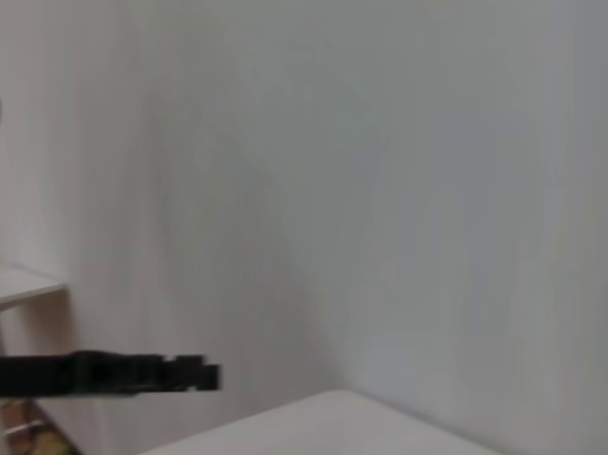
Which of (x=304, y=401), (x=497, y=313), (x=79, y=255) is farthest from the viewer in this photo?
(x=79, y=255)

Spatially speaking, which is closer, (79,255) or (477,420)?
(477,420)

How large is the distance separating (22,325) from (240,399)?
115.2 cm

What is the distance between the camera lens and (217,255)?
1009 millimetres

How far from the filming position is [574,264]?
539mm

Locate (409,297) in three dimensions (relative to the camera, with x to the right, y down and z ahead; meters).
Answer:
(0.104, 0.069, 0.700)

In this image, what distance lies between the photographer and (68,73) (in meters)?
1.346

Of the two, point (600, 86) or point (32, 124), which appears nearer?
point (600, 86)

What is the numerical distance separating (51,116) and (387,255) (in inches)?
39.35

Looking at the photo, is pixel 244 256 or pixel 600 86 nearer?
pixel 600 86

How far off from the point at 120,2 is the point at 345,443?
77.4cm

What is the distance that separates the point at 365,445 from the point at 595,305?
0.265 m

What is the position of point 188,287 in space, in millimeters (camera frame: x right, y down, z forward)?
(-181, 95, 1109)

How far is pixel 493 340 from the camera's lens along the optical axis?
62.0cm

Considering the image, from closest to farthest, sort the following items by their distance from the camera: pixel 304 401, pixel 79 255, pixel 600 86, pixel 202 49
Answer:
pixel 600 86 → pixel 304 401 → pixel 202 49 → pixel 79 255

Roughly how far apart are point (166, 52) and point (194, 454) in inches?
22.83

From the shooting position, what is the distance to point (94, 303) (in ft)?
4.817

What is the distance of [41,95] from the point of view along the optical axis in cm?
148.6

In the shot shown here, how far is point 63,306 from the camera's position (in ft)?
5.401

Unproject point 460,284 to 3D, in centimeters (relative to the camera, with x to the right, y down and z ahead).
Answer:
(14.1, 5.1, 64.0)

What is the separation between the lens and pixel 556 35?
51.8 cm

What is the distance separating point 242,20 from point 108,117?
46.8cm

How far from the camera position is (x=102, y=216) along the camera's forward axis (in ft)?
4.408
